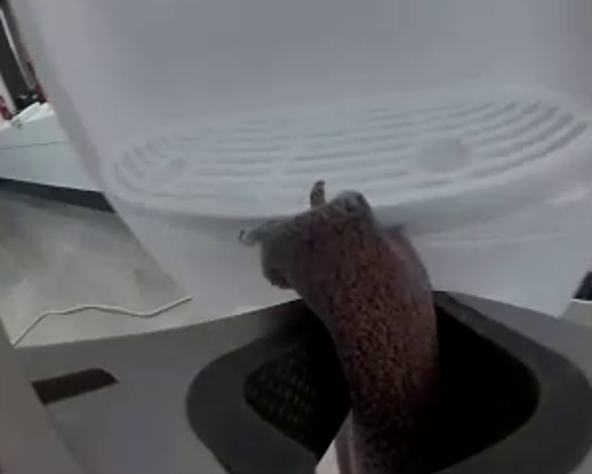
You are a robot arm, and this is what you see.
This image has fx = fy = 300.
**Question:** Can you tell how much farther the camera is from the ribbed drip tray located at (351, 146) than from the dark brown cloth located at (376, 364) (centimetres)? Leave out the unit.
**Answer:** 2.9

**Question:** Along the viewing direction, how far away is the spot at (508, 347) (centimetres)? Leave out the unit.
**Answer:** 6.0

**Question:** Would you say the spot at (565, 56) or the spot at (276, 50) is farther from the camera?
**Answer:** spot at (276, 50)

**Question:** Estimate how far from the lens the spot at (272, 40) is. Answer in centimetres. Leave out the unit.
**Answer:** 10.9

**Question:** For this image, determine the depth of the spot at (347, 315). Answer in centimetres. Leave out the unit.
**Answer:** 7.5

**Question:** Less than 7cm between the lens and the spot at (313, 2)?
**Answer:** nope

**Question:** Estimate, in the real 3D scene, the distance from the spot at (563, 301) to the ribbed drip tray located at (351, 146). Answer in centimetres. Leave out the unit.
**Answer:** 16.7

